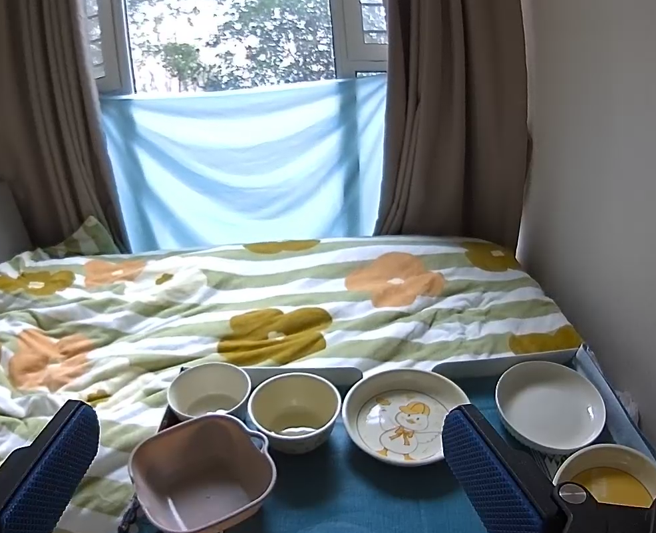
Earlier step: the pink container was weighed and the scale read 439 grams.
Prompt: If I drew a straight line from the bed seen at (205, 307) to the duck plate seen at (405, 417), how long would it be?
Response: Close to 77.4cm.

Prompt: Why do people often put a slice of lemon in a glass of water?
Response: It gives the water a fresh, slightly sour flavour.

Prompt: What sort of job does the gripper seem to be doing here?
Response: Probably handling or sorting dishes.

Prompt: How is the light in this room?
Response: Daylight comes in from the window, which looks very bright compared with the rest of the room.

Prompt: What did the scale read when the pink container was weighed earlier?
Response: It read 439 grams.

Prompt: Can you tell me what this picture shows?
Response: It shows several bowls and plates on a blue surface in front of a bed with a flowery striped cover, with a curtained window behind and two dark blue gripper fingers at the edges.

